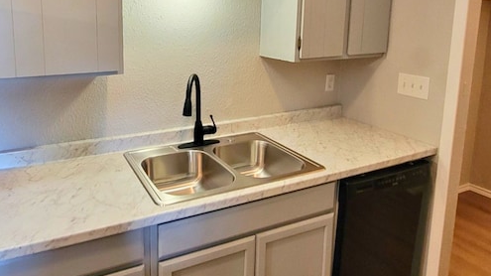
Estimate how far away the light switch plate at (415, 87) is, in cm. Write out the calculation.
Opposite edges: (397, 83), (429, 88)
True span ≈ 18.0 cm
Span in the image = √((429 - 397)² + (88 - 83)²) = 32 px
Focal length ≈ 400 px
Distance from the camera = focal length · true span / span in the image = 400 · 18.0 / 32 = 225.0 cm
